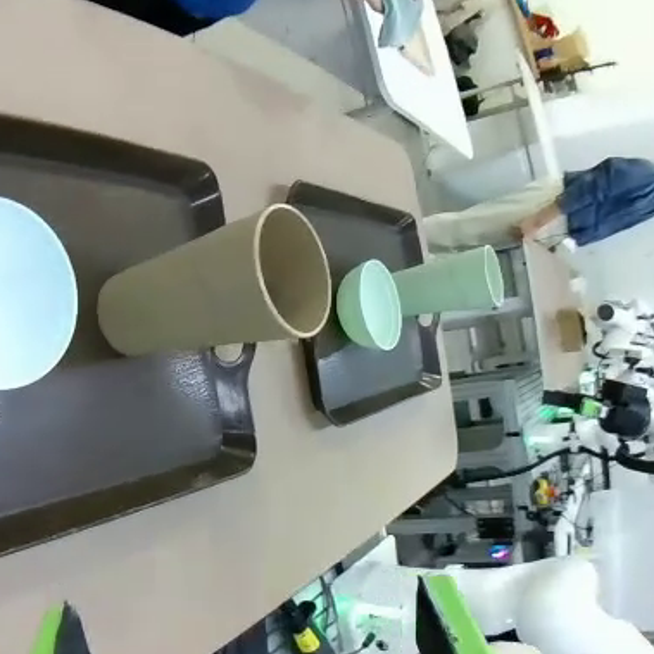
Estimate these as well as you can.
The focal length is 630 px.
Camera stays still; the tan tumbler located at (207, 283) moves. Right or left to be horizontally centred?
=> right
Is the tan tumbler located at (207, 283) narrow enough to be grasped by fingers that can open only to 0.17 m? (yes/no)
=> yes
